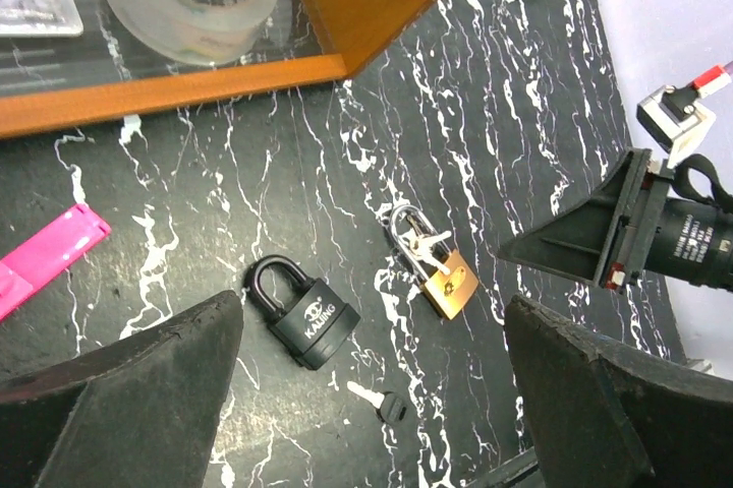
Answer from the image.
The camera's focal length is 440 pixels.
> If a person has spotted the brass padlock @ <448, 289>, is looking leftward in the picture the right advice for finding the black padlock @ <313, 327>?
yes
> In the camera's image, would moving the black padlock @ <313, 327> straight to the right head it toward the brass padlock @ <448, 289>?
yes
